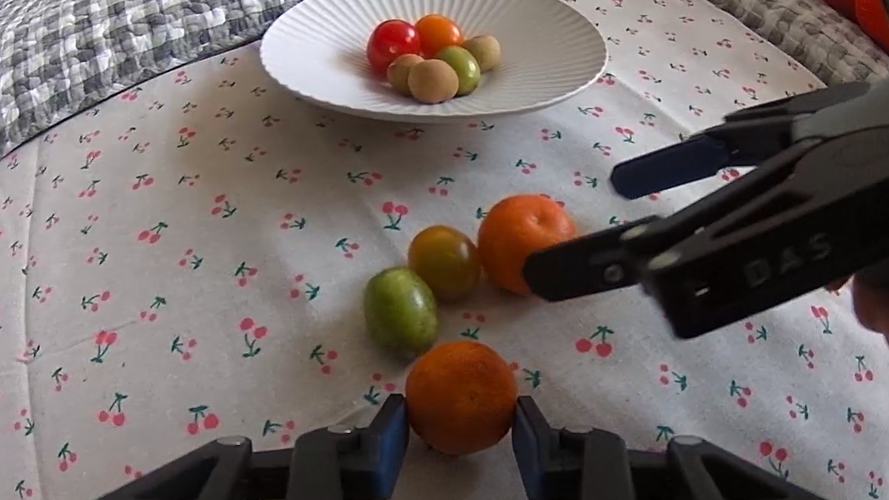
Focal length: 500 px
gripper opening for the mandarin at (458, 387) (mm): 31
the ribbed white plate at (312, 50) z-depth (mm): 283
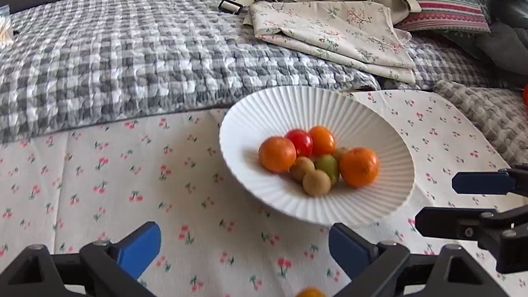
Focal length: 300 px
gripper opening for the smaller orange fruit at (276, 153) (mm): 37
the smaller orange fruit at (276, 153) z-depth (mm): 285
